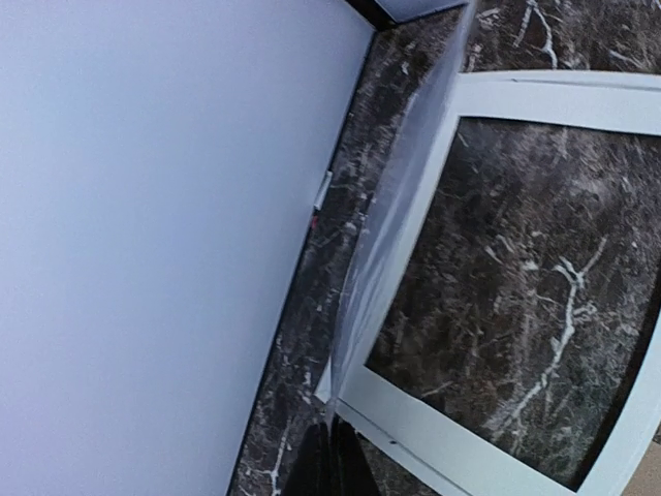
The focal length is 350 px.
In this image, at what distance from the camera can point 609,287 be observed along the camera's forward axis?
0.224m

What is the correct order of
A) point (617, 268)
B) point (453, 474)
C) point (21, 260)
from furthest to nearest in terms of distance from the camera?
1. point (21, 260)
2. point (453, 474)
3. point (617, 268)

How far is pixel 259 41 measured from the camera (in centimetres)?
46.7

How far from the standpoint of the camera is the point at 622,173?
9.17 inches

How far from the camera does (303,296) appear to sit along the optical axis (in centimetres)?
50.2

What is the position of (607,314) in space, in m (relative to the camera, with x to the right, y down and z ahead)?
(0.233, 0.053, 0.220)

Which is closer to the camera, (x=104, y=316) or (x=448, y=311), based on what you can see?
(x=448, y=311)

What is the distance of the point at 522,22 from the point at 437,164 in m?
0.238

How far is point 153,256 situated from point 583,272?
0.472m

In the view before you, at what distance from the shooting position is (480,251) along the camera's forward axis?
0.327 meters

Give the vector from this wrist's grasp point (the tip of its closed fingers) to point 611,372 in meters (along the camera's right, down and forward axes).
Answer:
(0.227, 0.043, 0.111)

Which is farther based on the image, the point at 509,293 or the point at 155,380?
the point at 155,380

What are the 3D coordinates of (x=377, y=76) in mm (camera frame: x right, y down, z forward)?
(91, -280, 526)

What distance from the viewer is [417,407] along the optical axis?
32.2 cm

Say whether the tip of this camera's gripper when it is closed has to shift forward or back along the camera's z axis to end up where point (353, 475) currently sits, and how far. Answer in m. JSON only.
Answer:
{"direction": "back", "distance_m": 0.029}

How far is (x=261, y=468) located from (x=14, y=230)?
0.464 meters

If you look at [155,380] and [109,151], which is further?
[155,380]

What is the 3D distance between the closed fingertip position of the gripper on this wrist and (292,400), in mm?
395

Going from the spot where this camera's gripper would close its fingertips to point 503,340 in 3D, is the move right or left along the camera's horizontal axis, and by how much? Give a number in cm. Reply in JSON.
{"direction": "right", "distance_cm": 16.1}

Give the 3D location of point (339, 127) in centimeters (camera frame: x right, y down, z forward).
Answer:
(3.0, -20.7, 58.1)

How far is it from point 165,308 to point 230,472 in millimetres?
328

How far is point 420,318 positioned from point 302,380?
19.2 centimetres

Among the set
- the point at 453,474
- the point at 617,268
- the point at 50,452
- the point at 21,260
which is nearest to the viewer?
the point at 617,268

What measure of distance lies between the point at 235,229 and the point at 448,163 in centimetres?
29.6

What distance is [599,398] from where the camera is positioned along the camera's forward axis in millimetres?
204

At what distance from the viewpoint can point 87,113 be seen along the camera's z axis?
1.114 ft

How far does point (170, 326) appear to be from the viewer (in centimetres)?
44.3
